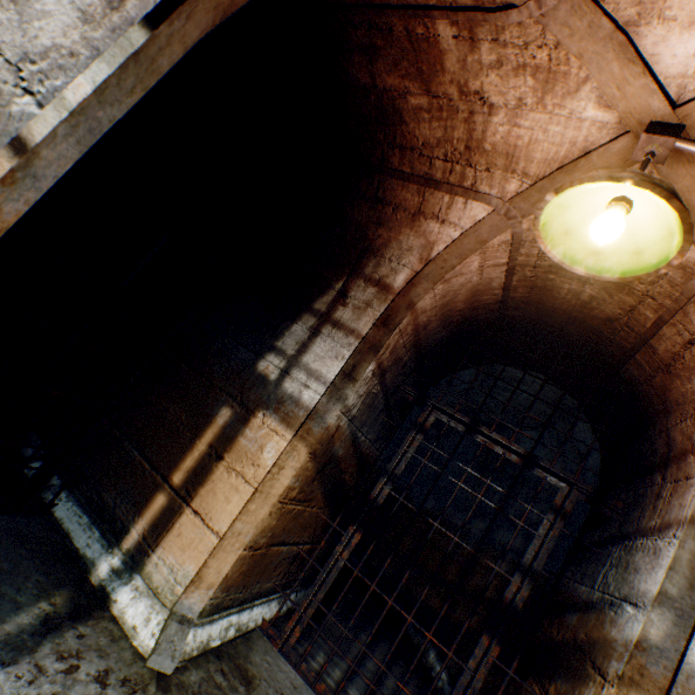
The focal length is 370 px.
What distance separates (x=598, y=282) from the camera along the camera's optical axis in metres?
2.27

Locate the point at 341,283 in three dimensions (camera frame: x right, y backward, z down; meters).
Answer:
(-0.05, -2.61, -0.44)

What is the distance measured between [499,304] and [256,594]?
277cm

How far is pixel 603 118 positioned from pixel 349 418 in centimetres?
200

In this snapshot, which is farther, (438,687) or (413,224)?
(438,687)

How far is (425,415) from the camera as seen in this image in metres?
3.01

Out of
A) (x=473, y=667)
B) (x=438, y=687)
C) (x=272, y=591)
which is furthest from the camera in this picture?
(x=438, y=687)

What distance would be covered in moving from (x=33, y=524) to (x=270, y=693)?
174 cm

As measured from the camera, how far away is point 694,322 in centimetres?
188

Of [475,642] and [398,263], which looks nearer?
[398,263]

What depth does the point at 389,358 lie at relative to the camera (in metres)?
2.64

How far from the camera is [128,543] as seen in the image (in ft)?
7.26

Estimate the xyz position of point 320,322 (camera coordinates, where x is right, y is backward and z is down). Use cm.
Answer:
(-19, -255, -17)

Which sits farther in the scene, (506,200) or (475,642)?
(475,642)

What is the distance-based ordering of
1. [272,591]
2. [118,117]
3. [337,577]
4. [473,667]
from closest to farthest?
[118,117] < [473,667] < [272,591] < [337,577]

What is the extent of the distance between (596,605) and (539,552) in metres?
0.39

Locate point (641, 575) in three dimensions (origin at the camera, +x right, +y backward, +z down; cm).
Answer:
(142, -181, 110)

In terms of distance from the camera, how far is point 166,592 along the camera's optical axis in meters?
2.03

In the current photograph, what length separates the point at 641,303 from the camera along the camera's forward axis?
7.01 ft

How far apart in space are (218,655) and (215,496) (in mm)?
954

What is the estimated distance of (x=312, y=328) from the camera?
100 inches

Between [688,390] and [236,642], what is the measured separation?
3084mm

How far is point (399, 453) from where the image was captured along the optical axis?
2.99m
